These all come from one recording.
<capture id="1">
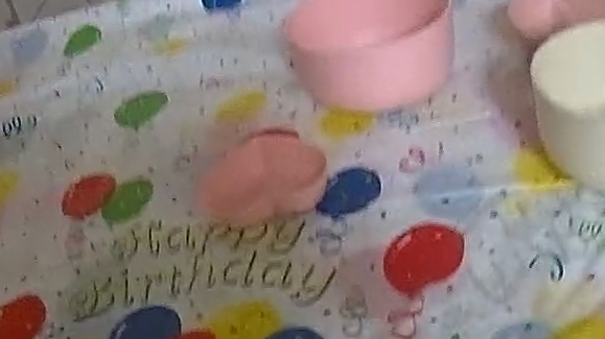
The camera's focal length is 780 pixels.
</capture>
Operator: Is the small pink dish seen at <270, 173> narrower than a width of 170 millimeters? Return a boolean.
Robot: true
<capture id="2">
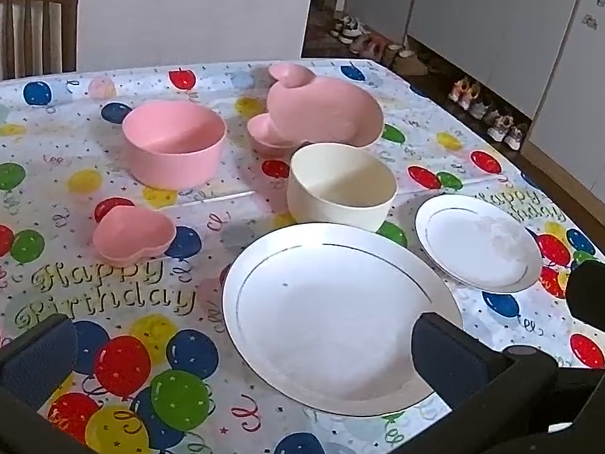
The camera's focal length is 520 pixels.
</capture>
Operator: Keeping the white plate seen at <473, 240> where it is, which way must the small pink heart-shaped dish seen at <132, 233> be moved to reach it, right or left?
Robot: right
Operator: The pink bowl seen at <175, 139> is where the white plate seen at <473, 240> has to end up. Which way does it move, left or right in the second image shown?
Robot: left
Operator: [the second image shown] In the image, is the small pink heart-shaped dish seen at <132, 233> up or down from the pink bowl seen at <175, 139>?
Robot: down
